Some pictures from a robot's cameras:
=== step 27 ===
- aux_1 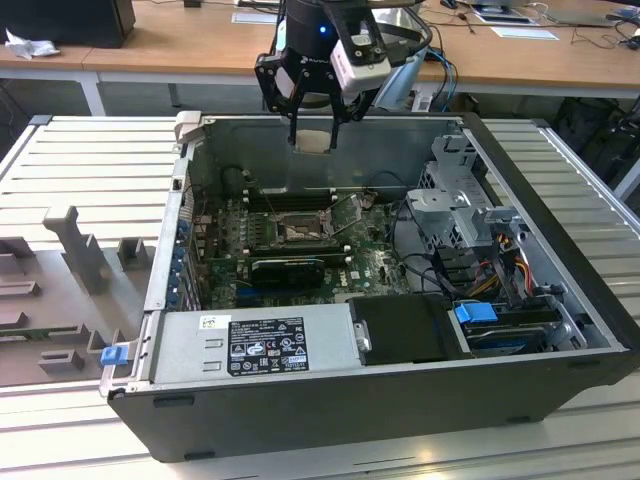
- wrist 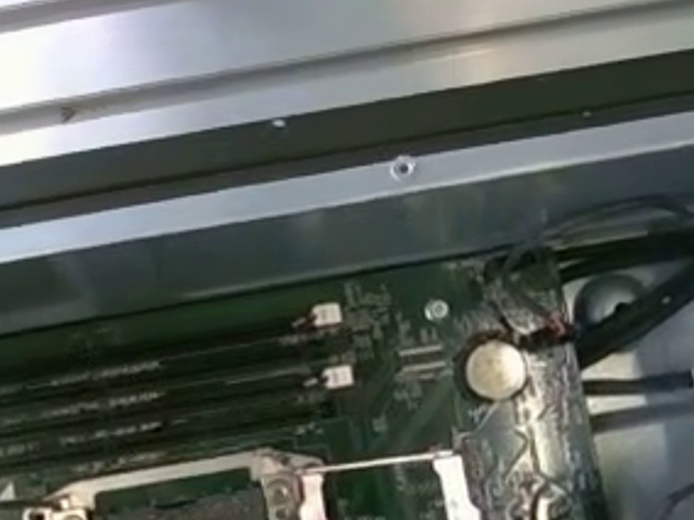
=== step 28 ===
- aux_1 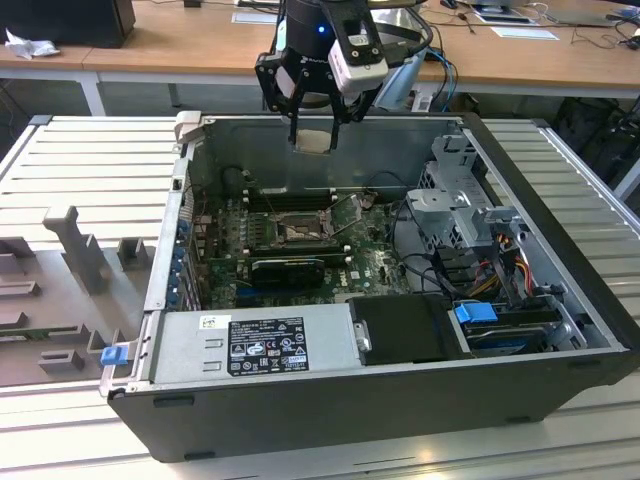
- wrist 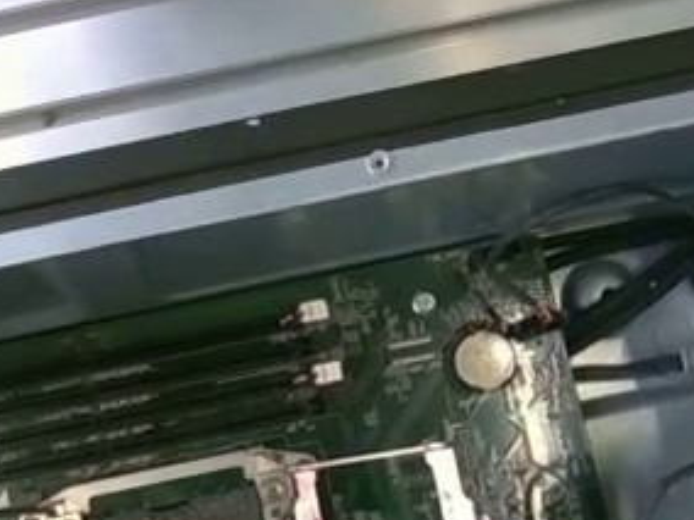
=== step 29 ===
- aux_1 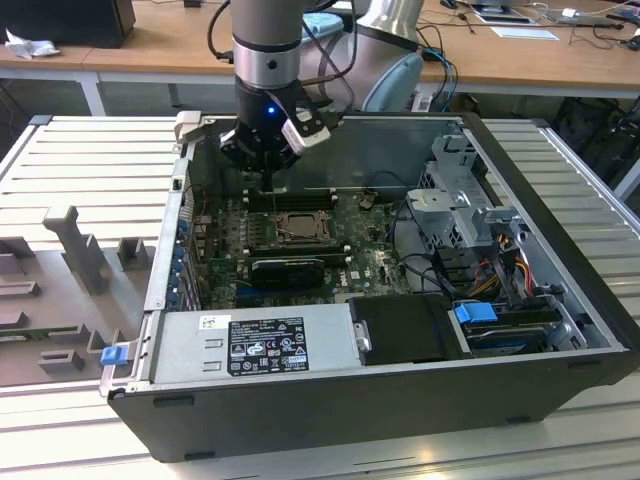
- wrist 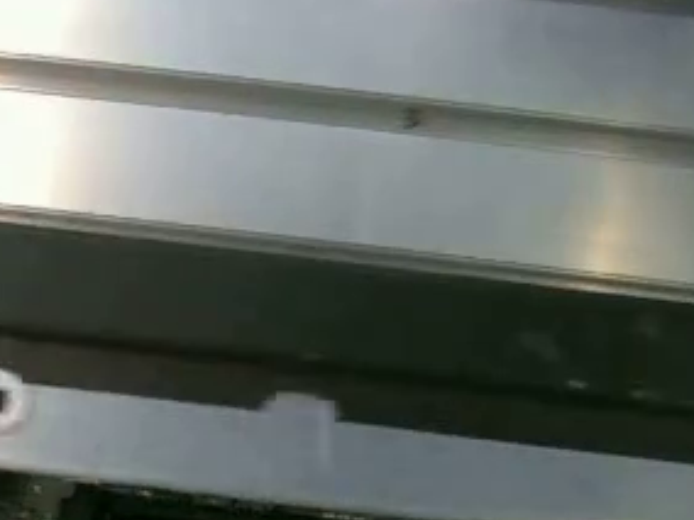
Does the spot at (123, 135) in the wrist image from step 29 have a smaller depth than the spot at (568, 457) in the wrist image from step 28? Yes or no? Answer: Yes
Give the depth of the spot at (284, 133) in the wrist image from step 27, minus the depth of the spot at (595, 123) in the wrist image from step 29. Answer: -80 millimeters
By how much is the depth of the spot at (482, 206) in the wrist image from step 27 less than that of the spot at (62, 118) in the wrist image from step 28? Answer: 84 millimeters
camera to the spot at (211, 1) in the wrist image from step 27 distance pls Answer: 376 millimeters
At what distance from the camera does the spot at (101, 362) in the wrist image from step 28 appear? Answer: 319 millimeters
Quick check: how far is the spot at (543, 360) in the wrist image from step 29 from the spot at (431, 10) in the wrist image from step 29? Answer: 206 millimeters
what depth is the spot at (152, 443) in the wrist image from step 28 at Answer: 317 millimeters
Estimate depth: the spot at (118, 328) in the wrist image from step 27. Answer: 323 millimeters
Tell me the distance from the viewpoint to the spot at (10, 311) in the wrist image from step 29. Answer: 70 millimeters
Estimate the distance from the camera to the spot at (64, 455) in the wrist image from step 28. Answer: 311 millimeters
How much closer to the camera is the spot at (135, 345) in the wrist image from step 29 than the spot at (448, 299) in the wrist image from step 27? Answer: 272 millimeters
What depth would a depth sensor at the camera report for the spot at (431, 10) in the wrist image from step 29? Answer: 268 millimeters
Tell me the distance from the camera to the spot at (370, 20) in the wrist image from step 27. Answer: 382 millimeters
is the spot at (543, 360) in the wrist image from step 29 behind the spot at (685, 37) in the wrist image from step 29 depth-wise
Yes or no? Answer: No
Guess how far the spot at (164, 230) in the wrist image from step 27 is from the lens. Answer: 184 millimeters
